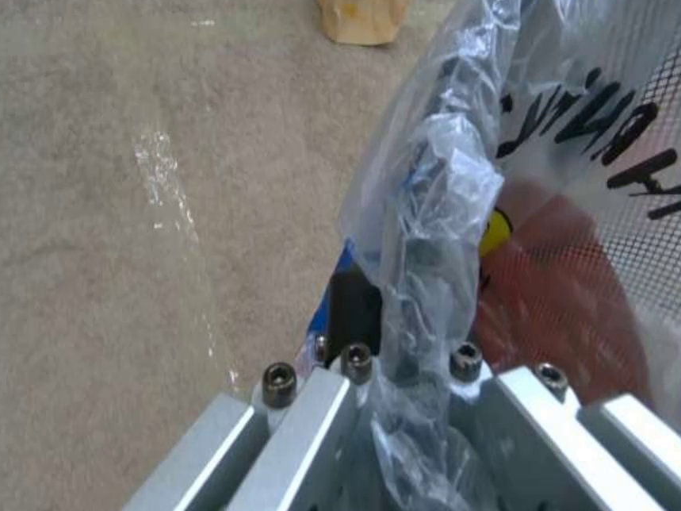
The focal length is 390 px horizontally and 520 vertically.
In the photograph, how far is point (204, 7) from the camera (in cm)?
58.8

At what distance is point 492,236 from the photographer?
8.26 inches

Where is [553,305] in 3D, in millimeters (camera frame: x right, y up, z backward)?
(120, -21, -213)

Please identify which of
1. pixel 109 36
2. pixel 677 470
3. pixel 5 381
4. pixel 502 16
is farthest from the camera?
pixel 109 36

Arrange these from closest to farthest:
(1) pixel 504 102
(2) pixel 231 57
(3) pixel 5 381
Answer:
(1) pixel 504 102, (3) pixel 5 381, (2) pixel 231 57

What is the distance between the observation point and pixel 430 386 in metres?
0.093

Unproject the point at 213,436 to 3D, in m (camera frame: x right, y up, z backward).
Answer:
(-0.025, -0.027, -0.078)

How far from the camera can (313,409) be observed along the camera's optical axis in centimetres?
8.0

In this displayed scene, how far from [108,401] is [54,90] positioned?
0.288 metres

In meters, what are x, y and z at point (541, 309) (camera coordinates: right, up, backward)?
(0.115, -0.023, -0.217)

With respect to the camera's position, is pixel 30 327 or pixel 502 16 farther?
pixel 30 327

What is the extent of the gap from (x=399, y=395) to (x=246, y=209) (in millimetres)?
432

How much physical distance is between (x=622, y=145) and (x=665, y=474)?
0.442 ft

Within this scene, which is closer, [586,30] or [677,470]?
[677,470]

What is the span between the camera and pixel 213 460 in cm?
7.3

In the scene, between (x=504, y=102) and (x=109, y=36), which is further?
(x=109, y=36)

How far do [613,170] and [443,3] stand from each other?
76.6 cm

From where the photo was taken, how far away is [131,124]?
0.482 metres

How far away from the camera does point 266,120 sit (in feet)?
1.826

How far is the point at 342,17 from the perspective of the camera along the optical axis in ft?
2.145

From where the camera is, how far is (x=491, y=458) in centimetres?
8.7

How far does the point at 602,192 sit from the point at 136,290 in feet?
1.377

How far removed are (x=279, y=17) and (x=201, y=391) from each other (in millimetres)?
461
